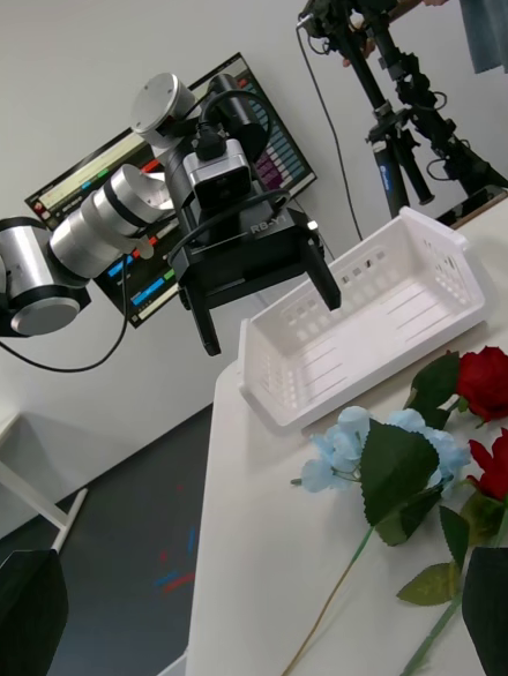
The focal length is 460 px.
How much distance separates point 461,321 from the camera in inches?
22.89

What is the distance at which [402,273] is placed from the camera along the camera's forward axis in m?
0.823

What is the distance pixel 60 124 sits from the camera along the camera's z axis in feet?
7.052

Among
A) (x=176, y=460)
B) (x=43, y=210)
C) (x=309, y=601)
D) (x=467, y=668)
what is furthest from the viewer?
(x=176, y=460)

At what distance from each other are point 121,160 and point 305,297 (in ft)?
4.530

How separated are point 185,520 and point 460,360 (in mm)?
1901

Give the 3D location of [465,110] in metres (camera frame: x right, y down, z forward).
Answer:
(1.031, -1.111, 2.189)

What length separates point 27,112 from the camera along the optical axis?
2123 mm

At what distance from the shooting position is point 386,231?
31.07 inches

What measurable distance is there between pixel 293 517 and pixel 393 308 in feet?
1.307

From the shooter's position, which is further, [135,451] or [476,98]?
[135,451]

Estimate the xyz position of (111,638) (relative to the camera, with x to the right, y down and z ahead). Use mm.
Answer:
(-573, 1210, 1804)

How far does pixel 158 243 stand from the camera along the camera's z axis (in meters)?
1.909

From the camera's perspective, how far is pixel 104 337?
267.0cm

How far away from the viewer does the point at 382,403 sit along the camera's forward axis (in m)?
0.613

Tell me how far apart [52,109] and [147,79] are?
1.543ft

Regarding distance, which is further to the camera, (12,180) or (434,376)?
(12,180)

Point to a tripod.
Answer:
(400, 107)
